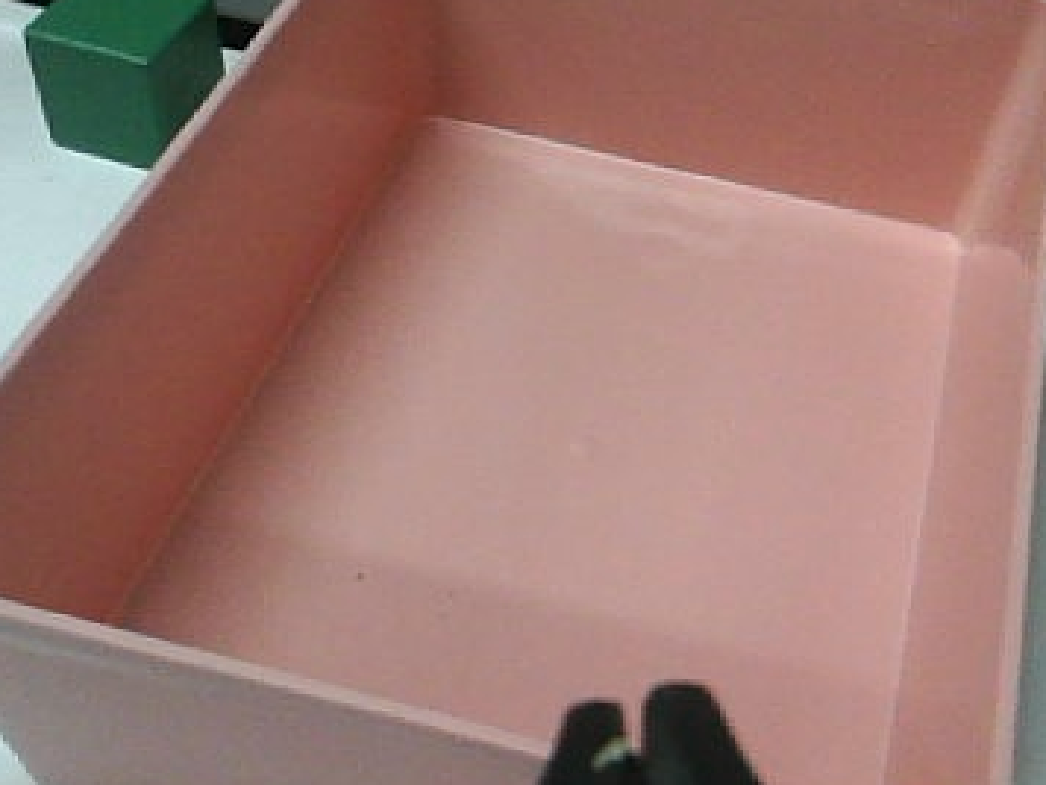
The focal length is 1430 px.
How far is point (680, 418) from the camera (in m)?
0.46
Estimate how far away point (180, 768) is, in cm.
32.7
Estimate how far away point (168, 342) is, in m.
0.40
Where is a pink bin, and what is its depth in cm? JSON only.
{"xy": [559, 342], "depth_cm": 48.2}
